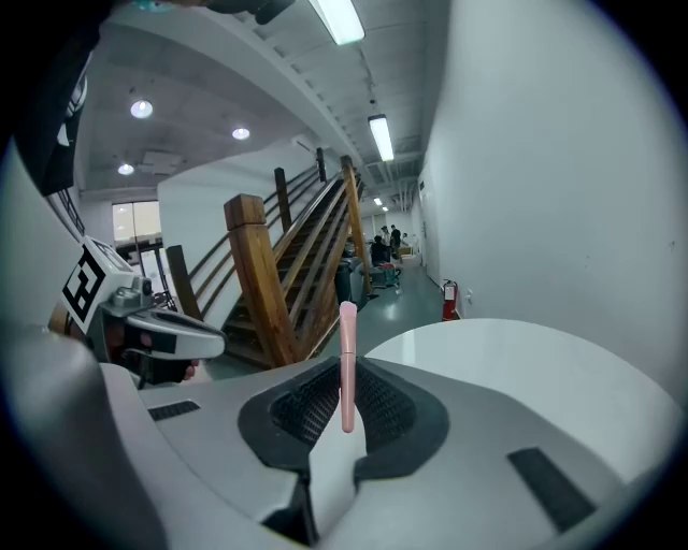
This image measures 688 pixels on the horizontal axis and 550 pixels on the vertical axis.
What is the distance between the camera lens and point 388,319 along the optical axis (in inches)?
79.22

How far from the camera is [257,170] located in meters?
2.477

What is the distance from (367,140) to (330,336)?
3167 mm

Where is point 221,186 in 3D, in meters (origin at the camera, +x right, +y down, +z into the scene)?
(-1.862, -1.367, 1.864)

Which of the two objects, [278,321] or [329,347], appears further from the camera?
[329,347]

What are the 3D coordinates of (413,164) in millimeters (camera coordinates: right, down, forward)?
(1497, -2599, 3127)

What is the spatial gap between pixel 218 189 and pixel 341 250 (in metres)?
2.042

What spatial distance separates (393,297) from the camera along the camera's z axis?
270.3 centimetres

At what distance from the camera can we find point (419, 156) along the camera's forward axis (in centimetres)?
251.0

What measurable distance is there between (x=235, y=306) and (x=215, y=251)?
2.574 feet

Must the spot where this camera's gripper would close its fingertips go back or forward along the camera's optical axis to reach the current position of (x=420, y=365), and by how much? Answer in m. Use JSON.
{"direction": "forward", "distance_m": 0.161}

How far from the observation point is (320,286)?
168.7 cm

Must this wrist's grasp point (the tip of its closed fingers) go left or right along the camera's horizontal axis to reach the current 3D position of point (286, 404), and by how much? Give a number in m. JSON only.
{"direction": "left", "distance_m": 0.019}

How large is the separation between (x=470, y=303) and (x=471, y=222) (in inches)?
26.91

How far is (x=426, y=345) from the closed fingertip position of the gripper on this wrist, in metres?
0.292

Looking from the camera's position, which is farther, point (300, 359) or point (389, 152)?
point (389, 152)

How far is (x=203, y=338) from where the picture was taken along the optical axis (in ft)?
0.409

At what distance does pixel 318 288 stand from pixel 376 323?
0.859 m

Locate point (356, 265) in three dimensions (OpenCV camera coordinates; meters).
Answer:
(0.122, -0.178, 2.288)

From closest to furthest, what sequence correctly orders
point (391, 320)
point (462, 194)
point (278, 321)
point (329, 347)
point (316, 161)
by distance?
point (278, 321)
point (462, 194)
point (329, 347)
point (391, 320)
point (316, 161)

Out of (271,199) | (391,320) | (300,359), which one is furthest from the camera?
(271,199)

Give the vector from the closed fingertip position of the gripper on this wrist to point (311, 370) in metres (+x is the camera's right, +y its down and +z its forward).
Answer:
(-0.014, 0.001, -0.020)

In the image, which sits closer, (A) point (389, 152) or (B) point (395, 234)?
(A) point (389, 152)

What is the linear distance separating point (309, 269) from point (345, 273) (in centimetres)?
71.5

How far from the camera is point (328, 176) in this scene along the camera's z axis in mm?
4840

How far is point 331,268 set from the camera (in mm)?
1932

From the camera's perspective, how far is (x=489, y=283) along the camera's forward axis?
86.6cm
